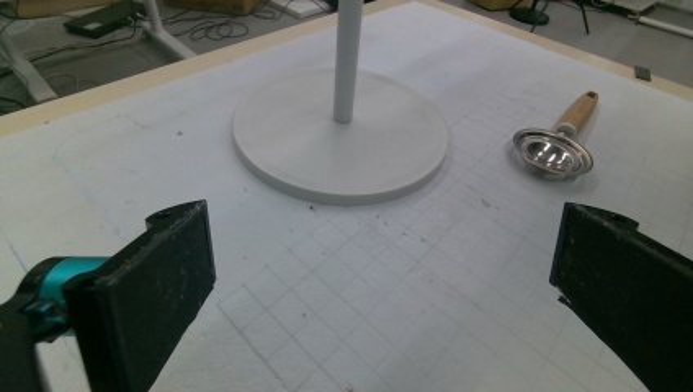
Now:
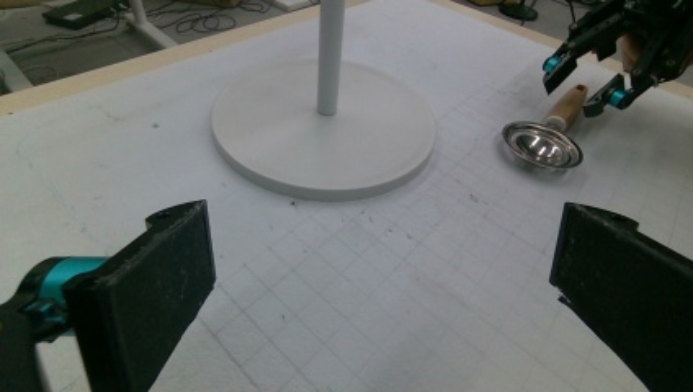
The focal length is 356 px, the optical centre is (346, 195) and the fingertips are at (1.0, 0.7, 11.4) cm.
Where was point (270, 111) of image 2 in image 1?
[288, 119]
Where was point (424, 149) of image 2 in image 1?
[436, 156]
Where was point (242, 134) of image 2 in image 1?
[263, 142]
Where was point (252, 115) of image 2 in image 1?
[271, 123]
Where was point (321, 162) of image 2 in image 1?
[337, 168]
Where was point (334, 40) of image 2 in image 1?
[351, 51]
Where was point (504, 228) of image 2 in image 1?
[515, 233]
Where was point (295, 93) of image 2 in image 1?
[311, 102]
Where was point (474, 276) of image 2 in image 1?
[486, 279]
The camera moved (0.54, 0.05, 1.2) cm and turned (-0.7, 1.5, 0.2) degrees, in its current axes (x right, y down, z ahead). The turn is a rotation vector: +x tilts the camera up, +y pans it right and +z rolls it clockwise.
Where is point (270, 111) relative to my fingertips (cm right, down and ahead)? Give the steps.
In image 1: (288, 119)
Lens distortion: small
Corrected for the turn = (288, 119) rotated by (0.7, -1.5, -0.2) degrees = (278, 114)
Shift in x = 278 − 270 = 8 px, too small to triangulate
Estimated depth ≈ 32.6 cm
Right of the camera = (x − centre x) × depth / focal length = (270 − 346) × 32.6 / 356 = -7.0 cm
Down from the camera = (y − centre y) × depth / focal length = (111 − 195) × 32.6 / 356 = -7.7 cm
Offset = (right, down, depth) − fingertips = (-7.0, -7.7, 32.6) − (1.0, 0.7, 11.4) = (-8.0, -8.4, 21.2) cm
Between the fingers? no
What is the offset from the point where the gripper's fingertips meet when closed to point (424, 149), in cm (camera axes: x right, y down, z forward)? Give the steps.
In image 1: (436, 156)
Lens distortion: small
Corrected for the turn = (436, 156) rotated by (0.7, -1.5, -0.2) degrees = (426, 152)
Shift in y = 152 − 149 = 3 px, too small to triangulate
Estimated depth ≈ 31.2 cm
Right of the camera = (x − centre x) × depth / focal length = (424 − 346) × 31.2 / 356 = 6.8 cm
Down from the camera = (y − centre y) × depth / focal length = (149 − 195) × 31.2 / 356 = -4.0 cm
Offset = (right, down, depth) − fingertips = (6.8, -4.0, 31.2) − (1.0, 0.7, 11.4) = (5.8, -4.7, 19.8) cm
Between the fingers? no
